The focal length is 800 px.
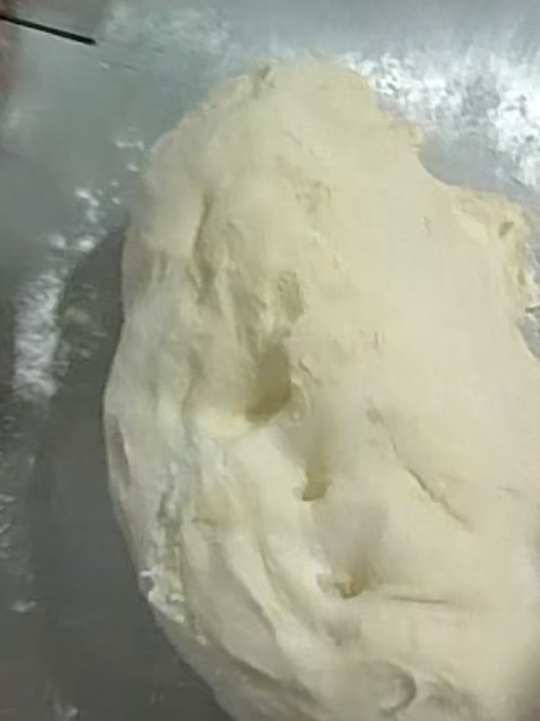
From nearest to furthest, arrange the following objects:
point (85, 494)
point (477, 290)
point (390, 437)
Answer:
point (390, 437) → point (477, 290) → point (85, 494)

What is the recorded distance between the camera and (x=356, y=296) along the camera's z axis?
29.1 centimetres

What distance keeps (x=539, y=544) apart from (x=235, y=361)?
0.406 feet

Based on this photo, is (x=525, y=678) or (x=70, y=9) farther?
(x=70, y=9)

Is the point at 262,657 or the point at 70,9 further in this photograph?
the point at 70,9

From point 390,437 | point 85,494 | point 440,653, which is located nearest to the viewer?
point 440,653

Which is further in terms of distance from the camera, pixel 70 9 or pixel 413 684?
pixel 70 9

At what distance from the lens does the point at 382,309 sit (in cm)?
29.4

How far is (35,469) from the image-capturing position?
1.366 feet

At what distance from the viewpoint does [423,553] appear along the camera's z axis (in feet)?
0.871

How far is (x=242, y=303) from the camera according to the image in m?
0.289

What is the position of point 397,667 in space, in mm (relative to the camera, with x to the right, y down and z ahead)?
(40, 93, 252)

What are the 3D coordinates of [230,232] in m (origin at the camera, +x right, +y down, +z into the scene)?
(-0.013, -0.047, 0.291)

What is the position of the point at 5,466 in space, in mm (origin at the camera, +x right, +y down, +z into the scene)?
(-124, 49, 419)

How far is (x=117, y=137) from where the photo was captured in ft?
1.416

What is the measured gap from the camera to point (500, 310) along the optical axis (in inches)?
13.07

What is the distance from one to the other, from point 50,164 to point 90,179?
24 millimetres

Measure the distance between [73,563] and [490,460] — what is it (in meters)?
0.222

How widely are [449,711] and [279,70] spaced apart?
9.47 inches

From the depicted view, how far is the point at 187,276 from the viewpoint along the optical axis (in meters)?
0.302

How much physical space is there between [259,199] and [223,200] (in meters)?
0.013

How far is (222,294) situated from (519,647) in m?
0.153

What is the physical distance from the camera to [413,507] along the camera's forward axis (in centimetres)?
27.3
